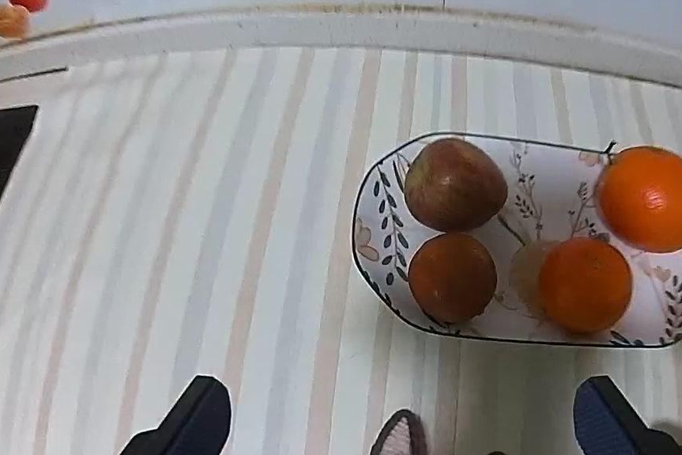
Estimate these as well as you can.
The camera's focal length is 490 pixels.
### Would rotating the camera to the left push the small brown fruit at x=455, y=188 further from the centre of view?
yes

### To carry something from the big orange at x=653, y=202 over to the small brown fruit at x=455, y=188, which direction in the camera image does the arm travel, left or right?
left

